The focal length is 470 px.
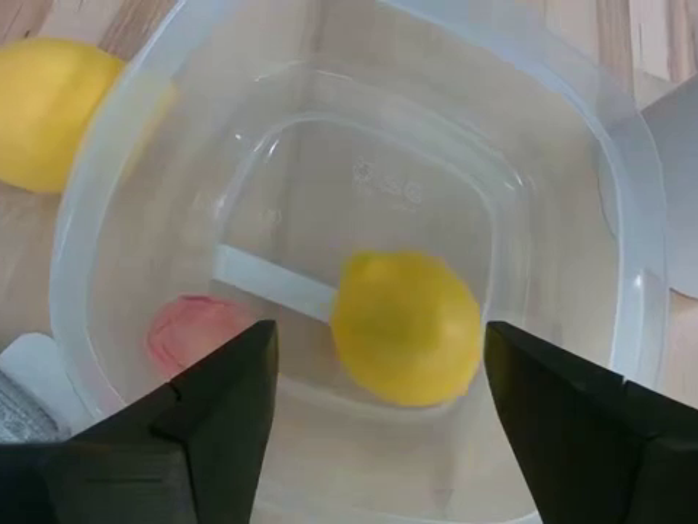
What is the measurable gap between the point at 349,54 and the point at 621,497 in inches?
6.61

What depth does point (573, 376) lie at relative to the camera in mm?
79

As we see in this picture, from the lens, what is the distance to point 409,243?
18.1cm

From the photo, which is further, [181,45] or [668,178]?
[668,178]

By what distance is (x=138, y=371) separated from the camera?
5.72 inches

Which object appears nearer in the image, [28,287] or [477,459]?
[28,287]

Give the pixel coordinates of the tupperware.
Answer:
(105, 219)

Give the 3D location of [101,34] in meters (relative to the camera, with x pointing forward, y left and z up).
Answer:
(0.173, 0.092, 0.084)

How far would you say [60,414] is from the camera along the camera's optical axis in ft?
0.435

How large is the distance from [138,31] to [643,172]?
0.637 feet

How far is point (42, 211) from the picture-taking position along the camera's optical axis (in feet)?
0.496

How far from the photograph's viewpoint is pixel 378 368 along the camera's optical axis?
137 millimetres

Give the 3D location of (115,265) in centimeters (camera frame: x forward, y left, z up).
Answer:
(15.2, 7.5, -0.1)

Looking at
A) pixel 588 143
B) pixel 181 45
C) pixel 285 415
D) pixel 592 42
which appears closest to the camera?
pixel 181 45

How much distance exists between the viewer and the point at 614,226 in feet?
0.540

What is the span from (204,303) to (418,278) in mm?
61

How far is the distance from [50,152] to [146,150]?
4.1cm

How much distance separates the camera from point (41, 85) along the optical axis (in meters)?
0.124

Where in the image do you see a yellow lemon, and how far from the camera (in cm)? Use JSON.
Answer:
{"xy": [406, 323], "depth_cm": 13.5}
